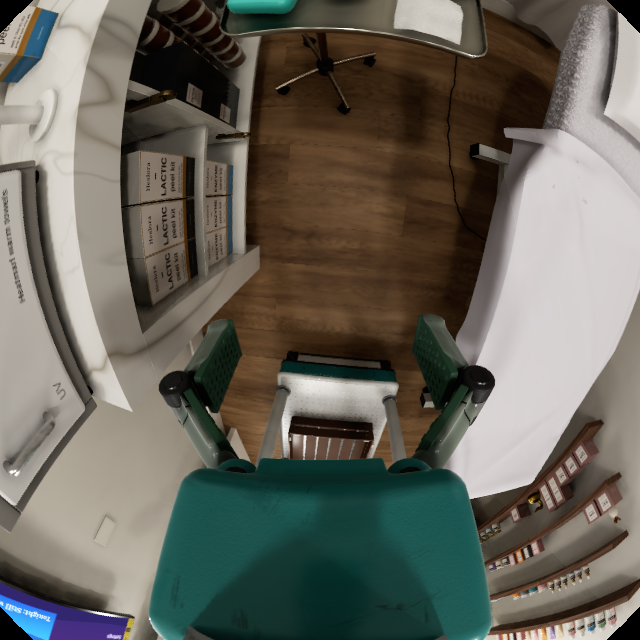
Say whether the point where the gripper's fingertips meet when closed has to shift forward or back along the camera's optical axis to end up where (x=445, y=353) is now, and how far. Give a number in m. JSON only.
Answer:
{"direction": "back", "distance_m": 0.036}

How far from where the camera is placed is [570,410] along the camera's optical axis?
2.305ft

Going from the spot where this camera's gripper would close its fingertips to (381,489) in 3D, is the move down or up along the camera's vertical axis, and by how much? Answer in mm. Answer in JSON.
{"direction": "down", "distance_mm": 28}

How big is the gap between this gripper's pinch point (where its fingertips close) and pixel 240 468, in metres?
0.086

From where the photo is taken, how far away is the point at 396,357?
4.461ft

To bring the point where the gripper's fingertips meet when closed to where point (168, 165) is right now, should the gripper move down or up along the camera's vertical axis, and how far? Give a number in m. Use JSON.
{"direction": "up", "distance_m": 0.370}

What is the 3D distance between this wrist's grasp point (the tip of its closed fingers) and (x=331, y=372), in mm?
1086

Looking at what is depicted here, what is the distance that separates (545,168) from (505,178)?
0.143 metres

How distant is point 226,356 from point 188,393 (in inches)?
1.36

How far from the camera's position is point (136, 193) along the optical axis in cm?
39.3

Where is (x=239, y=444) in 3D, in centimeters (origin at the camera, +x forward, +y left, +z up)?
(177.1, 62.0, -95.9)

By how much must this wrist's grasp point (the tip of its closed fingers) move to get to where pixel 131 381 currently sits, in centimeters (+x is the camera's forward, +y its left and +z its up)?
(24.3, 35.0, -10.5)

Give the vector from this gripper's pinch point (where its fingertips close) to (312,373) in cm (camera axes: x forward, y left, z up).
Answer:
(104.3, 3.8, -23.9)

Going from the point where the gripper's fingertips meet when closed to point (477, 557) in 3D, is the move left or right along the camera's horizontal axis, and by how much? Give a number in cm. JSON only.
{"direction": "right", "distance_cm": 2.8}

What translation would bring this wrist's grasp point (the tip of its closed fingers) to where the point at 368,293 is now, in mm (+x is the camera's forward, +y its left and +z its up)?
(1070, -226, 133)

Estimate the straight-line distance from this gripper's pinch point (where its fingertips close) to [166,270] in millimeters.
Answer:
576

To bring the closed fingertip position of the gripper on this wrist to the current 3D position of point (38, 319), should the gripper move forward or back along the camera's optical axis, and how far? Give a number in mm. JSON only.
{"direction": "forward", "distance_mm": 80}

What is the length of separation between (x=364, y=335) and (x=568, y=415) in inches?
44.01

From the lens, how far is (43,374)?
0.224 meters

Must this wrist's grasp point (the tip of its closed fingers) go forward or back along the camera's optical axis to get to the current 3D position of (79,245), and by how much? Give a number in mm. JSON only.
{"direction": "forward", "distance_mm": 99}
